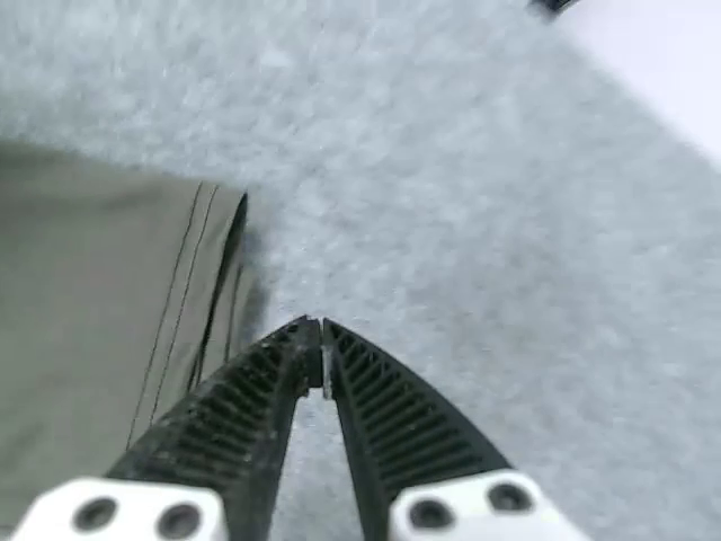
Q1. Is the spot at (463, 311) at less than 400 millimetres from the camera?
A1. yes

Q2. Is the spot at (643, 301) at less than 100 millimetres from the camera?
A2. no

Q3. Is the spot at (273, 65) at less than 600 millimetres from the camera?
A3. yes

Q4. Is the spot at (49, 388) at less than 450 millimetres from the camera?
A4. yes

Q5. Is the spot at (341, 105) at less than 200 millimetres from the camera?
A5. no

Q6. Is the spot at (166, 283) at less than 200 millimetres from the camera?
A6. no

